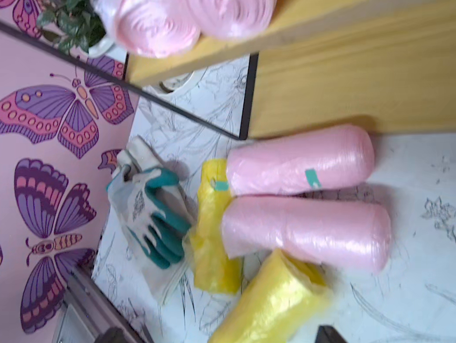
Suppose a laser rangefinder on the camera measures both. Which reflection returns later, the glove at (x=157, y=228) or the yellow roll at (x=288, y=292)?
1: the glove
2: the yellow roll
1: the glove

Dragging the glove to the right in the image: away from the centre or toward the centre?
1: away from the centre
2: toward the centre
2: toward the centre

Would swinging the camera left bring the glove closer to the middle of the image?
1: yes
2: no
1: yes

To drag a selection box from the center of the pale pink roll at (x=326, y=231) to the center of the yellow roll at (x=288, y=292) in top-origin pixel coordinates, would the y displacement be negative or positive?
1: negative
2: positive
2: positive

